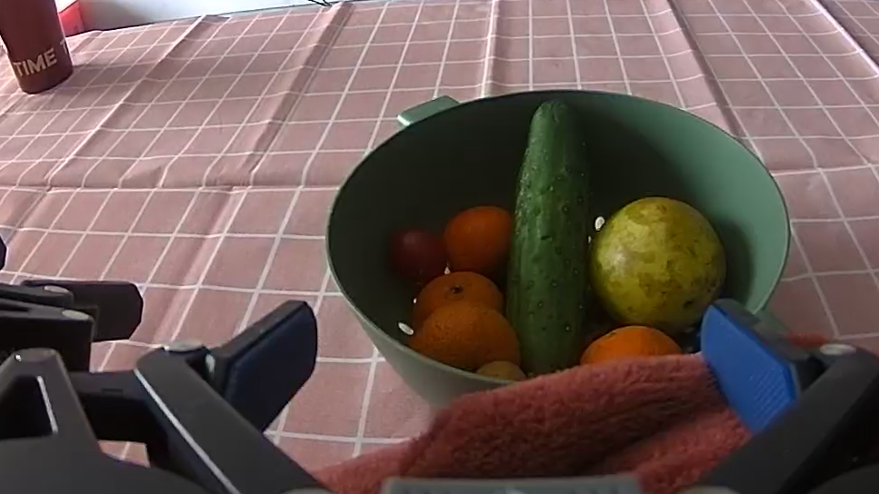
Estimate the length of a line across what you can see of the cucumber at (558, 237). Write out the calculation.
Physical size ≈ 3.6 cm
Edge pixels: (512, 236), (590, 238)
Size in the image = sqrt((590 - 512)^2 + (238 - 236)^2) = 78 px
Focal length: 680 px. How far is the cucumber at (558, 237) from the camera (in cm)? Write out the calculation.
Distance from the camera = focal length * physical size / size in the image = 680 * 3.6 / 78 = 31.4 cm
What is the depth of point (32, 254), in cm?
38.6
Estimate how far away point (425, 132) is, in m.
0.345
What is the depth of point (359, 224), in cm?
30.4
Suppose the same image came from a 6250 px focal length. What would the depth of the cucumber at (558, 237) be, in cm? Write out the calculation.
Distance from the camera = focal length * physical size / size in the image = 6250 * 3.6 / 78 = 288.5 cm
